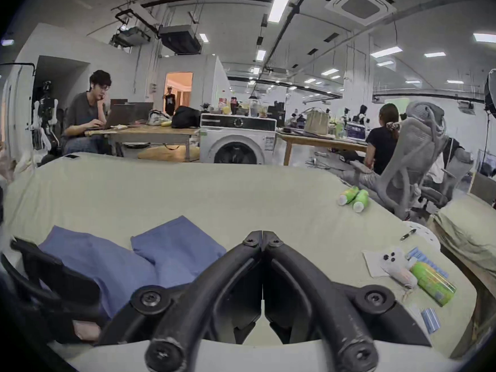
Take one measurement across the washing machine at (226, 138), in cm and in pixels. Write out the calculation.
Physical span ≈ 58.7 cm
Opposite edges: (199, 137), (275, 141)
Span in the image = √((275 - 199)² + (141 - 137)²) = 76 px
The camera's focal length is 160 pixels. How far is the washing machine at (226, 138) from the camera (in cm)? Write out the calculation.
Depth = focal length · physical span / span in the image = 160 · 58.7 / 76 = 123.6 cm
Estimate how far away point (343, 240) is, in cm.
37.3
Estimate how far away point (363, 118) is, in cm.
337.9
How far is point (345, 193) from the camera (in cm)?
58.7
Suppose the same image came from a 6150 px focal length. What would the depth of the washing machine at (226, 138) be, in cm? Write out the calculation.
Depth = focal length · physical span / span in the image = 6150 · 58.7 / 76 = 4750.1 cm
